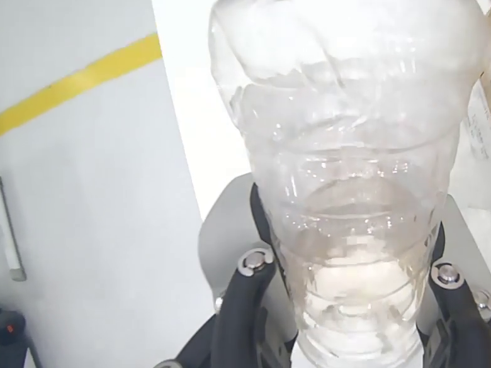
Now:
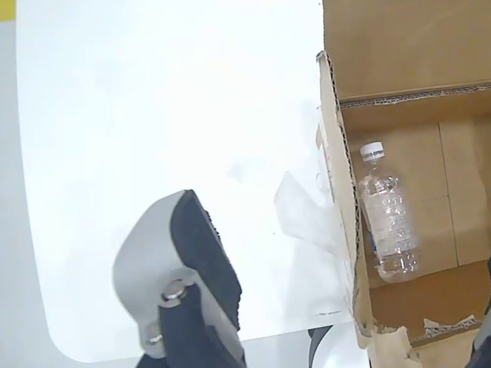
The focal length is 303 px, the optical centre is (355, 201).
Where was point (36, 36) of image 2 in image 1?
[180, 49]
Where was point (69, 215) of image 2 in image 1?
hidden
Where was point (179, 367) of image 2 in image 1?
on the gripper
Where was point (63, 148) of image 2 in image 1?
[220, 150]
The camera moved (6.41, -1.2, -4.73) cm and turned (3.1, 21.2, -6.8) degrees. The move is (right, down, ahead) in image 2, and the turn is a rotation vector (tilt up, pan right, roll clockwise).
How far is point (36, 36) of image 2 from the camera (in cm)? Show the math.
Match in image 1: (180, 49)
Lens distortion: too large to triangulate
Estimated depth ~ 34.5 cm
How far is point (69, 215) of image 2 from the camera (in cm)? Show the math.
Match in image 1: hidden, so can't triangulate
Estimated depth ~ 36.0 cm
